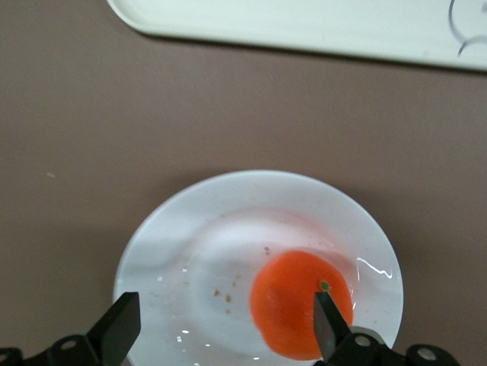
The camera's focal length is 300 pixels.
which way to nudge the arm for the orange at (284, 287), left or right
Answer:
right
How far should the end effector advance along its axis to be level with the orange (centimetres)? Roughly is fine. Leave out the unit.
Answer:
6
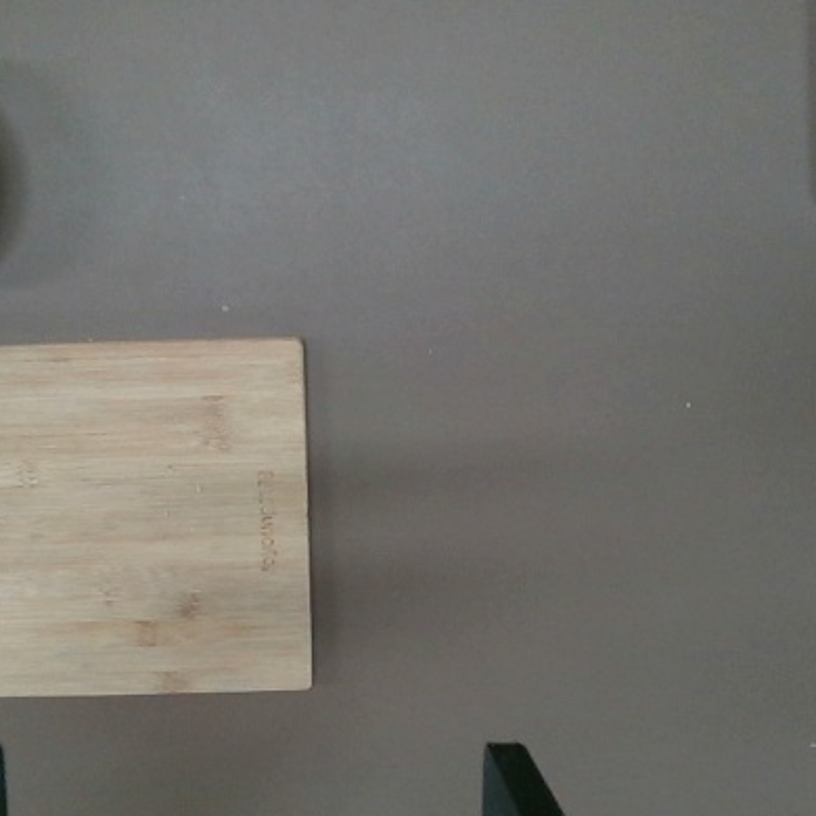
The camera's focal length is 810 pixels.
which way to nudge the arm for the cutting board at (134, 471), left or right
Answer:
left
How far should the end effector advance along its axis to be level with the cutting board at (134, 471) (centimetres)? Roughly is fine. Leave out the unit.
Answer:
37
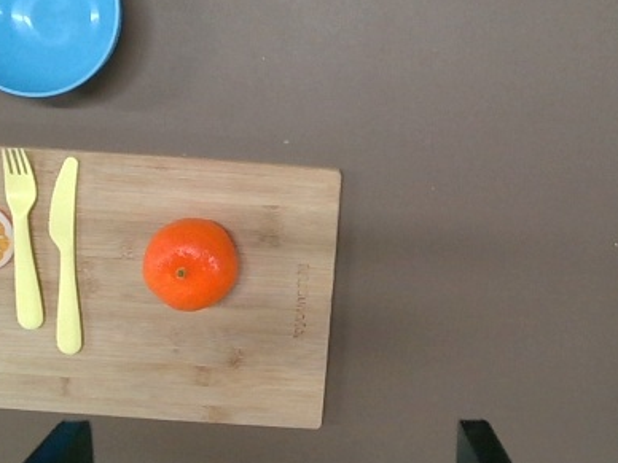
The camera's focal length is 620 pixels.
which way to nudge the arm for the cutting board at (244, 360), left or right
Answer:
left
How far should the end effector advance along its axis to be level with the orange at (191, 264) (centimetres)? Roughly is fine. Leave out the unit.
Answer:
32
